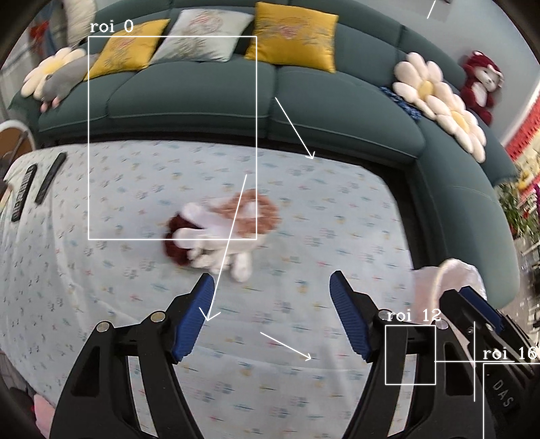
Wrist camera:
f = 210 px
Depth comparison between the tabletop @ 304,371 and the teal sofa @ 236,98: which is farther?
the teal sofa
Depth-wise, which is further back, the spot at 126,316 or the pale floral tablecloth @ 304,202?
the pale floral tablecloth @ 304,202
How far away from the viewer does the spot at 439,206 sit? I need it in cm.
59.7 centimeters
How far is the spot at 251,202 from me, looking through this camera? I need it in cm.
26.3 centimeters
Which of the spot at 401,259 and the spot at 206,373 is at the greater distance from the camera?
the spot at 401,259
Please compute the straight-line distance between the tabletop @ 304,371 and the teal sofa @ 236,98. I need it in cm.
76.8 centimeters
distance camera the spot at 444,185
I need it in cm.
59.3 centimeters
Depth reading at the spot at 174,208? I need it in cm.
30.3 centimeters
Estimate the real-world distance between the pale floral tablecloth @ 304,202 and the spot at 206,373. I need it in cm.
29.6 centimeters
